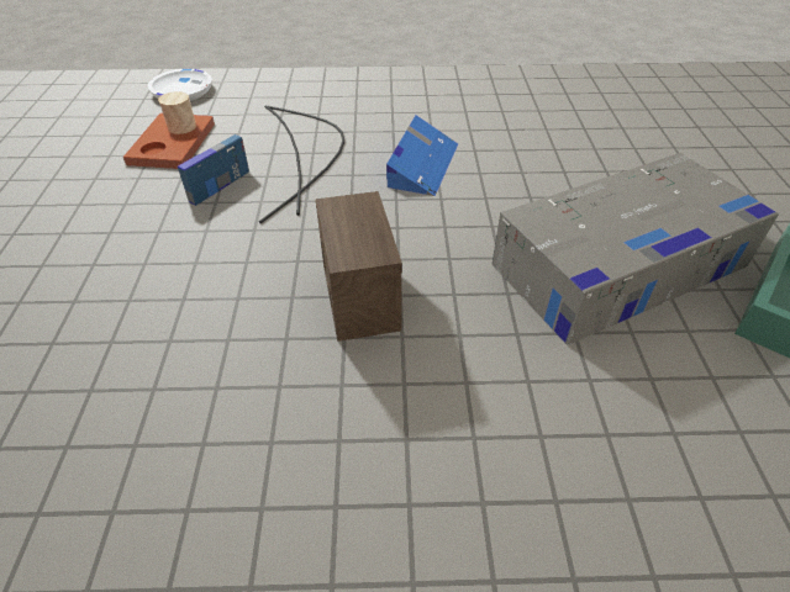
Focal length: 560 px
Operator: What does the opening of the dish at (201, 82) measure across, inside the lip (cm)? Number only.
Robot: 6
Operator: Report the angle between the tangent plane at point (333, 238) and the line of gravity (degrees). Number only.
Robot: 90
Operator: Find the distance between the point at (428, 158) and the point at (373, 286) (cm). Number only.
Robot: 22
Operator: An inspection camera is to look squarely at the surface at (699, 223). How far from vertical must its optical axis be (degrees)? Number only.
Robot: 0
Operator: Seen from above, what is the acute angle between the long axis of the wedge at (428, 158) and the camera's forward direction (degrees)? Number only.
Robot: 18
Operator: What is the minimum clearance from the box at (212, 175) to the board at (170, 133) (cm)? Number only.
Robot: 5
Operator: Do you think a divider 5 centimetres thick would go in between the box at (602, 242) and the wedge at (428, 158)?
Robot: yes
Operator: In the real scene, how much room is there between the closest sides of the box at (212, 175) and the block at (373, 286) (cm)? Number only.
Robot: 14
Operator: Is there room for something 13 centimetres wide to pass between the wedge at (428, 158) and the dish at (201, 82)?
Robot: yes
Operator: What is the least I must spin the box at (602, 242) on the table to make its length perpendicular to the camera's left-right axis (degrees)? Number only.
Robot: 63
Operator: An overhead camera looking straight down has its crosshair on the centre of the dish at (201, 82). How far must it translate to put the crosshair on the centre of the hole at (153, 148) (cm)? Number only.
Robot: 14
